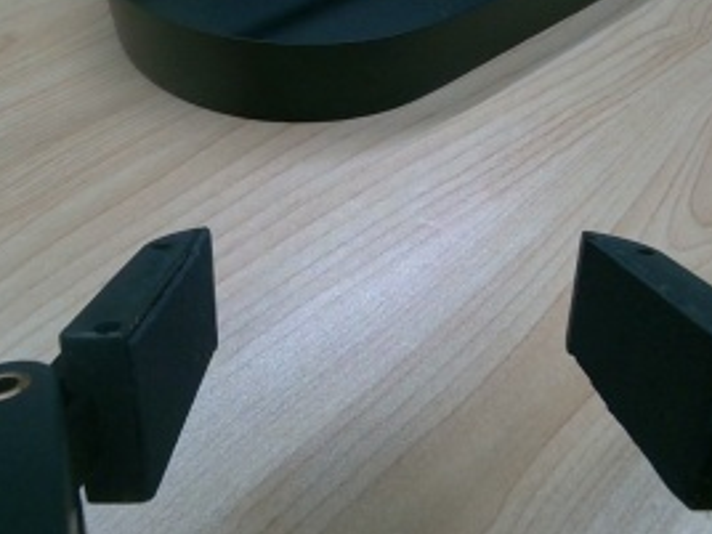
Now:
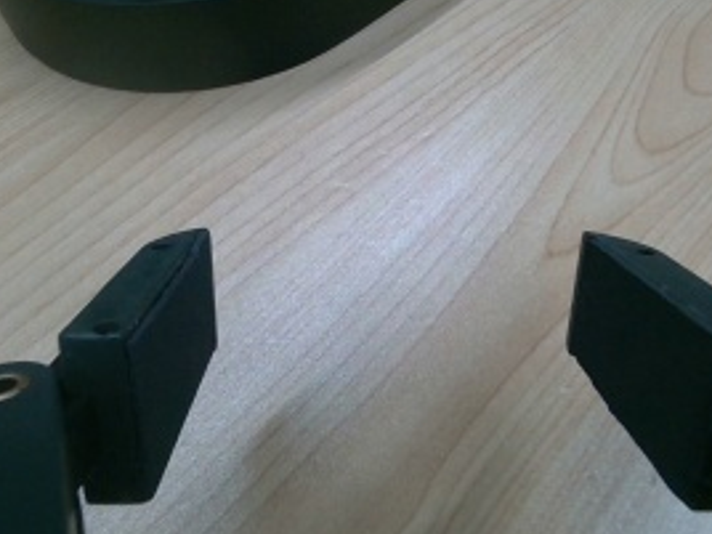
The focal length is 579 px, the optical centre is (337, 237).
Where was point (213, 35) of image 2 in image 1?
[321, 76]
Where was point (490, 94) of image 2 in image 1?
[559, 156]
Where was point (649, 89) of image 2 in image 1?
[702, 168]
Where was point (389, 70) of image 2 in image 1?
[468, 125]
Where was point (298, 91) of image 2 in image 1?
[387, 134]
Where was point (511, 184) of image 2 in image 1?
[579, 239]
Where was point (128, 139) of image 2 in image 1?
[231, 159]
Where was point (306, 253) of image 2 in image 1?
[395, 279]
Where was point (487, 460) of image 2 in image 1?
[559, 481]
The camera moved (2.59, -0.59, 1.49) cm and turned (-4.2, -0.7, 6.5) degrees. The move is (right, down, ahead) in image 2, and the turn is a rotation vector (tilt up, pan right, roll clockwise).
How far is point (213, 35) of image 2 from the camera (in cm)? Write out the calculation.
Match in image 1: (321, 76)
Lens distortion: small
Without the rotation = (321, 76) rotated by (4.2, 0.7, -6.5) degrees = (307, 32)
Shift in x = 307 - 213 = 94 px
Pixels from centre = 307 - 337 = -30 px
Depth = (focal length * move right - pixels from centre * move ahead) / shift = (579 * 2.59 - (-30) * 1.49) / 94 = (1499.61 - (-44.7)) / 94 = 1544.31 / 94 = 16.4 cm
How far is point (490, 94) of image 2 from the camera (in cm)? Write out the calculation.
Match in image 1: (559, 156)
Lens distortion: small
Without the rotation = (559, 156) rotated by (4.2, 0.7, -6.5) degrees = (557, 86)
Shift in x = 557 - 490 = 67 px
Pixels from centre = 557 - 337 = 220 px
Depth = (focal length * move right - pixels from centre * move ahead) / shift = (579 * 2.59 - 220 * 1.49) / 67 = (1499.61 - 327.8) / 67 = 1171.81 / 67 = 17.5 cm
